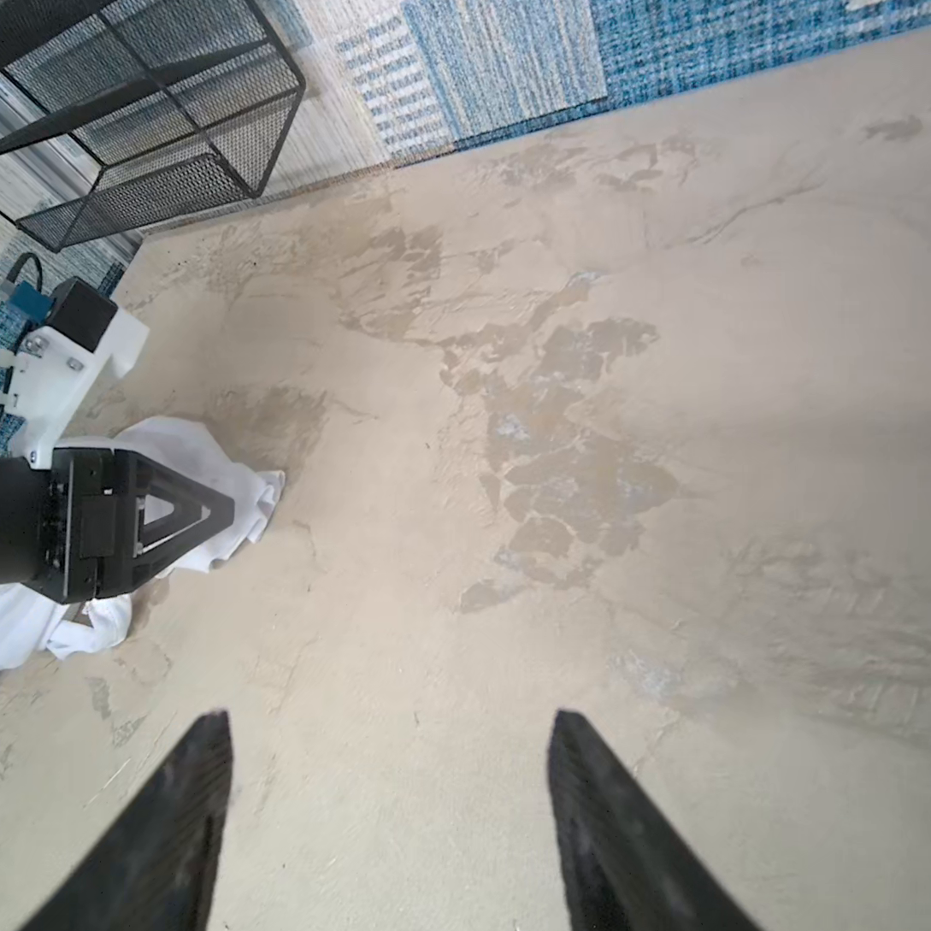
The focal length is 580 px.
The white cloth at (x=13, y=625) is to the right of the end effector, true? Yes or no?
No
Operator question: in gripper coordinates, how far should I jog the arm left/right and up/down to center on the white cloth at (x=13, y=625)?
254 mm to the left, 207 mm down
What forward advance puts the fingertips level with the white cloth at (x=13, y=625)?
About 236 mm
